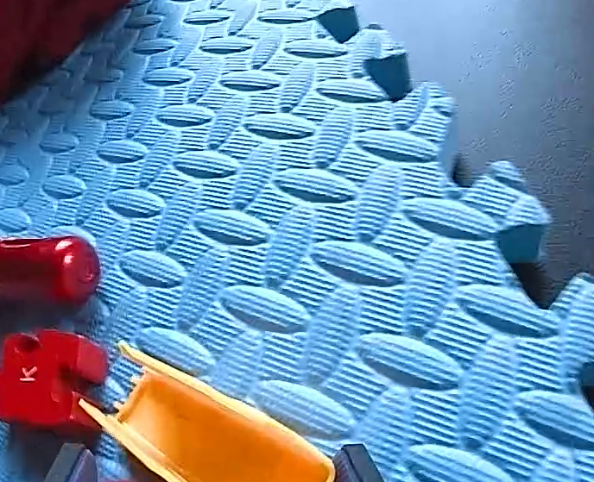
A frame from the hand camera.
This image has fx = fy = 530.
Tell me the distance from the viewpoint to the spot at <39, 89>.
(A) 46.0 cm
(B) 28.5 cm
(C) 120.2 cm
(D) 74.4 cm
B
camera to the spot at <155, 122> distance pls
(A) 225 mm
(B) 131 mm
A
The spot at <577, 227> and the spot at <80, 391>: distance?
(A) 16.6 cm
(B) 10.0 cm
A
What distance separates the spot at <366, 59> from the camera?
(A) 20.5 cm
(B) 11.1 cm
A
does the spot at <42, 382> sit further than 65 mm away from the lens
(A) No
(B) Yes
B
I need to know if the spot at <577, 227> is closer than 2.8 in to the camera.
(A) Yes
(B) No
B
